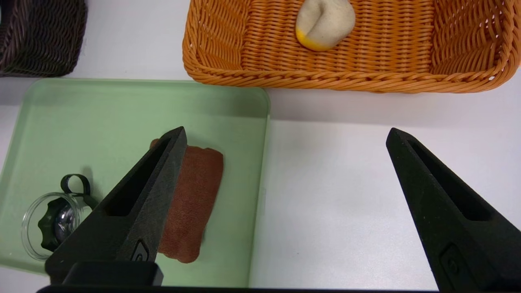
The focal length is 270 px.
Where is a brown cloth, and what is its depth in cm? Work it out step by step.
Location: (200, 177)
Edge pixels: (177, 259), (207, 148)
Span in pixels = sqrt((207 - 177)^2 + (259 - 148)^2) = 115 px
Physical span ≈ 11.8 cm
Depth = focal length * physical span / span in pixels = 270 * 11.8 / 115 = 27.7 cm
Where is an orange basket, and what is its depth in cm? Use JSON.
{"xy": [424, 45], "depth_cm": 29.4}
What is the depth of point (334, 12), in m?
0.282
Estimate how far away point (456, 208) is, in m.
0.074
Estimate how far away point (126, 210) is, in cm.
8.2
